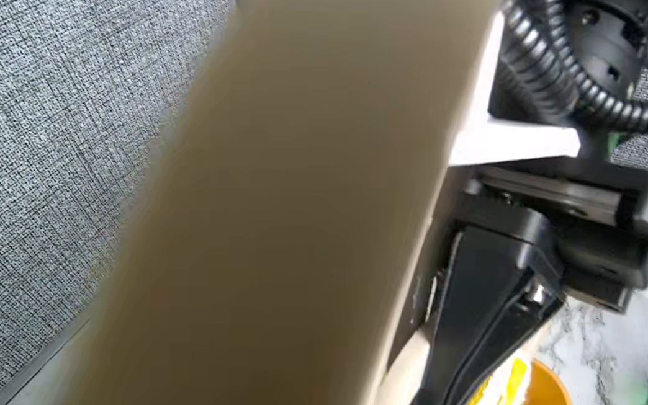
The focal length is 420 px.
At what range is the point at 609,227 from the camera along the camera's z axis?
5.08 inches

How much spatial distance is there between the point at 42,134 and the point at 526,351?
0.56m

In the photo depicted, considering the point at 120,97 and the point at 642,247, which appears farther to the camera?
the point at 120,97

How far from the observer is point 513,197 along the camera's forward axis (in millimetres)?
135

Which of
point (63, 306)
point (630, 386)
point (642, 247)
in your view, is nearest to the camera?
point (642, 247)

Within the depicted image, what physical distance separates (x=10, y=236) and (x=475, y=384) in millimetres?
571

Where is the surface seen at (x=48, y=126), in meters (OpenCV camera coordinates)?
(-0.341, -0.087, 0.515)

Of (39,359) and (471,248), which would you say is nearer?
(471,248)

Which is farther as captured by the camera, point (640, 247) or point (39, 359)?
point (39, 359)

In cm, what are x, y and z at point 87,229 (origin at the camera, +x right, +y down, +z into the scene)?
(-34.0, 3.7, 59.5)

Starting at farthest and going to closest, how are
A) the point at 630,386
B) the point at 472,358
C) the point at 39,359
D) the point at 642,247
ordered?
the point at 39,359
the point at 630,386
the point at 472,358
the point at 642,247

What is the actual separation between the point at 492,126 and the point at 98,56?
571 millimetres

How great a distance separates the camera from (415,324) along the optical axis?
14.5 centimetres

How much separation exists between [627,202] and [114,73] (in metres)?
0.61

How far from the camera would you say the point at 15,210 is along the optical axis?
1.667ft

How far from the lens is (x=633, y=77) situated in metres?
0.15

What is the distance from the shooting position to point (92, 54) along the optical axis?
0.54m

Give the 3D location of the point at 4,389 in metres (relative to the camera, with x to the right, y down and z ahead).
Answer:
(-0.406, 0.223, 0.522)

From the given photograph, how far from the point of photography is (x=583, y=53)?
0.14m

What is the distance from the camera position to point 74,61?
51.8 centimetres

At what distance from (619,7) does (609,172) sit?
0.211ft

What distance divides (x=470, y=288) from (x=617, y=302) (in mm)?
59

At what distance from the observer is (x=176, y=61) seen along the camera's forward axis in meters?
0.65
